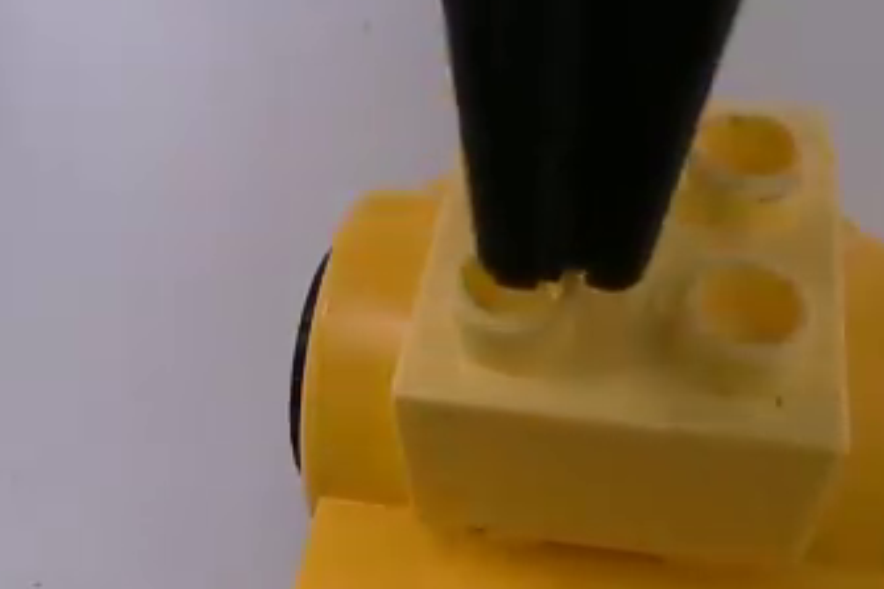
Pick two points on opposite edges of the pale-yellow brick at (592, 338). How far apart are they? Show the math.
Actual size ≈ 3.2 cm
Edge pixels: (405, 338), (843, 338)
Size in pixels = 843 - 405 = 438 px
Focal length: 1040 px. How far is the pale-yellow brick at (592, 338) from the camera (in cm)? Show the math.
Distance from the camera = focal length · actual size / size in pixels = 1040 · 3.2 / 438 = 7.6 cm
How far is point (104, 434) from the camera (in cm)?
12.6
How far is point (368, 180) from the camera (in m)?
0.15
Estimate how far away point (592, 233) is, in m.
0.06
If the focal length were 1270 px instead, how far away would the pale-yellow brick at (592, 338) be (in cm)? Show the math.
Distance from the camera = focal length · actual size / size in pixels = 1270 · 3.2 / 438 = 9.3 cm
